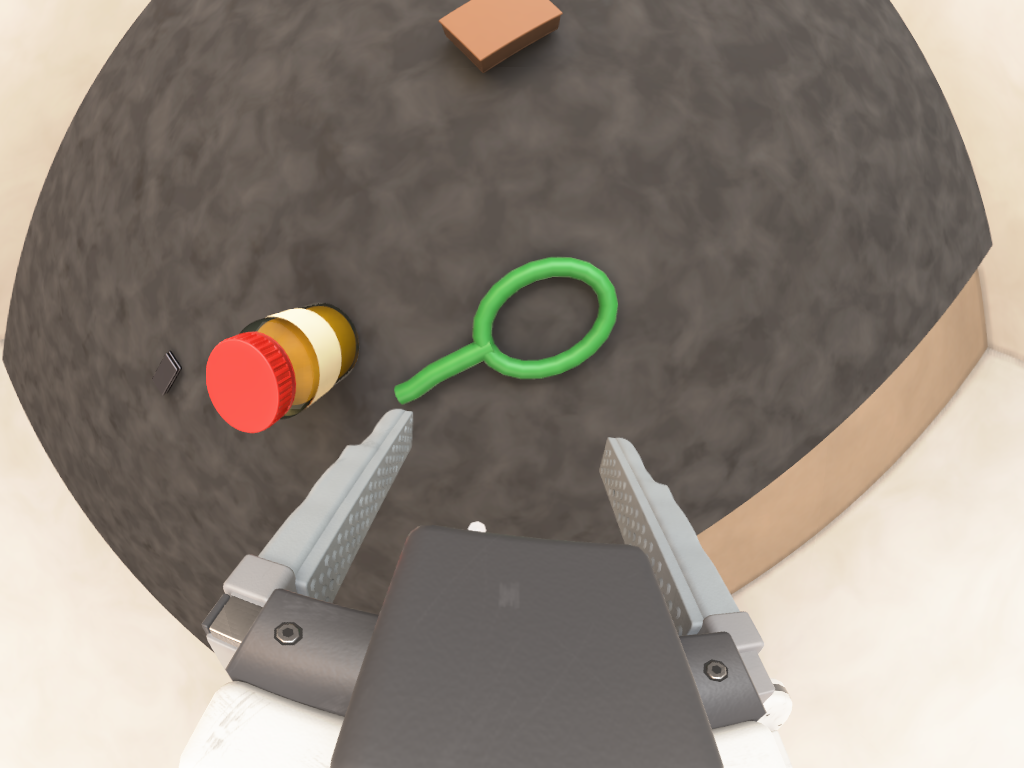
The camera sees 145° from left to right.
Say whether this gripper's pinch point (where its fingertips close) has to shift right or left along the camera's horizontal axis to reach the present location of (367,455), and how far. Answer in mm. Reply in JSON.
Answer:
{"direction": "left", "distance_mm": 44}

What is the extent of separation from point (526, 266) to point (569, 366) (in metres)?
0.089

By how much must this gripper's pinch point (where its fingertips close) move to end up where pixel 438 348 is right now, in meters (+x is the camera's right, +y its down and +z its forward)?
(-0.062, -0.055, 0.178)

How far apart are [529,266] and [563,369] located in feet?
0.291

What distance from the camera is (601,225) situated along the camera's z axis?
0.310 meters

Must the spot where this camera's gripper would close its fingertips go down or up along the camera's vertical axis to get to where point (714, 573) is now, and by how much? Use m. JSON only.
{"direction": "down", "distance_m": 0.023}

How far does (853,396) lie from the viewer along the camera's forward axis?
35.1 cm

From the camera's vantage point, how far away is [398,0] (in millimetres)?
241

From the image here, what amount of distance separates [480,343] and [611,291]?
0.114 m

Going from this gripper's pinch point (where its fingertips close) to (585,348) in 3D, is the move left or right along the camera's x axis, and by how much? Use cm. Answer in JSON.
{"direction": "right", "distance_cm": 6.2}

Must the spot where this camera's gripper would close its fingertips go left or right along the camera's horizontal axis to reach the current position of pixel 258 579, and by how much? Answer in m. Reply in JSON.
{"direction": "left", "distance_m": 0.048}

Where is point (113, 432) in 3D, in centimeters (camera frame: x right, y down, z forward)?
(-59.3, 7.2, 38.9)

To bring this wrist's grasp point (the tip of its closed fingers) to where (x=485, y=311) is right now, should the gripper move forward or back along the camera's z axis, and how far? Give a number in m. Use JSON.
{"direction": "forward", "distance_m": 0.151}

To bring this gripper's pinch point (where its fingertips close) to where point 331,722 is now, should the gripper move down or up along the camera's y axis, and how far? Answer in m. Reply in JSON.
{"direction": "down", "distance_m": 0.018}

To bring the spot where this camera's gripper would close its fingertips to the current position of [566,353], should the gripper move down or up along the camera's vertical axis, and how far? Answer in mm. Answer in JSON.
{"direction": "up", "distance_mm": 50}

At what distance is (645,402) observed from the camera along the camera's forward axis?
1.172 ft

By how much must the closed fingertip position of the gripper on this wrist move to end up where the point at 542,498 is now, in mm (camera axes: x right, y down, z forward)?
(32, 89, 224)

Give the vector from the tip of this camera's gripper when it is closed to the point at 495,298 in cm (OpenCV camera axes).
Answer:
(-1.2, -9.2, 14.8)

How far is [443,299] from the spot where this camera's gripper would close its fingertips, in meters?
0.199

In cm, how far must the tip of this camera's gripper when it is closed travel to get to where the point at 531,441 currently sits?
20.7
